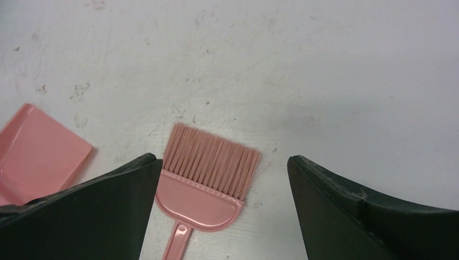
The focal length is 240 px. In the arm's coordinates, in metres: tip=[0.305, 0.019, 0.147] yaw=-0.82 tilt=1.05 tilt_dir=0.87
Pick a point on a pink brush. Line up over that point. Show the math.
Pink brush: at (209, 166)
Where the gripper would land: (247, 163)
Error right in the image ≈ -0.049 m
Error up in the image ≈ -0.003 m
Image right, in the arm's axes = (cos(yaw), sin(yaw)) = (cos(-0.82), sin(-0.82)) = (0.682, -0.731)
Image up, in the arm's axes = (-sin(yaw), cos(yaw)) = (0.731, 0.682)
Move = error right × image right + error up × image up = -0.049 × (0.682, -0.731) + (-0.003) × (0.731, 0.682) = (-0.036, 0.034) m
Target = tip + move = (0.305, 0.019) + (-0.036, 0.034) = (0.269, 0.053) m
Distance to move = √((-0.036)² + 0.034²) = 0.050 m
Lined up before moving (within 0.02 m)? 0.050 ≥ 0.02, so no
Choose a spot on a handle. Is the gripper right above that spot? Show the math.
Handle: at (179, 238)
Where the gripper would land: (247, 163)
Error right in the image ≈ -0.087 m
Error up in the image ≈ -0.093 m
Image right, in the arm's axes = (cos(yaw), sin(yaw)) = (cos(-0.82), sin(-0.82)) = (0.682, -0.731)
Image up, in the arm's axes = (-sin(yaw), cos(yaw)) = (0.731, 0.682)
Move = error right × image right + error up × image up = -0.087 × (0.682, -0.731) + (-0.093) × (0.731, 0.682) = (-0.127, 0.000) m
Target = tip + move = (0.305, 0.019) + (-0.127, 0.000) = (0.178, 0.019) m
Distance to move = √((-0.127)² + 0.000²) = 0.127 m
Lined up (within 0.02 m)? 0.127 ≥ 0.02, so no
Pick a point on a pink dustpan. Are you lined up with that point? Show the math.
Pink dustpan: at (45, 151)
Where the gripper would land: (247, 163)
Error right in the image ≈ -0.303 m
Error up in the image ≈ 0.016 m
Image right, in the arm's axes = (cos(yaw), sin(yaw)) = (cos(-0.82), sin(-0.82)) = (0.682, -0.731)
Image up, in the arm's axes = (-sin(yaw), cos(yaw)) = (0.731, 0.682)
Move = error right × image right + error up × image up = -0.303 × (0.682, -0.731) + 0.016 × (0.731, 0.682) = (-0.195, 0.232) m
Target = tip + move = (0.305, 0.019) + (-0.195, 0.232) = (0.110, 0.251) m
Distance to move = √((-0.195)² + 0.232²) = 0.303 m
Lined up (within 0.02 m)? 0.303 ≥ 0.02, so no
